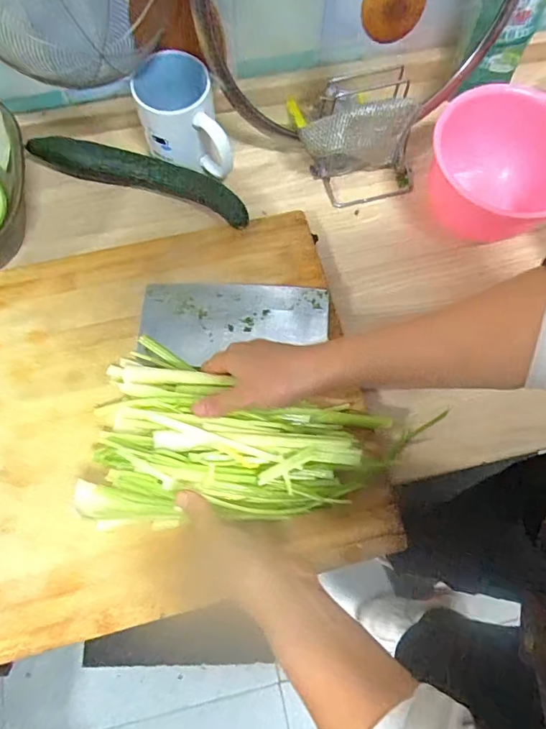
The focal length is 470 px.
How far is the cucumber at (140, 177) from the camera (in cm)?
52.3
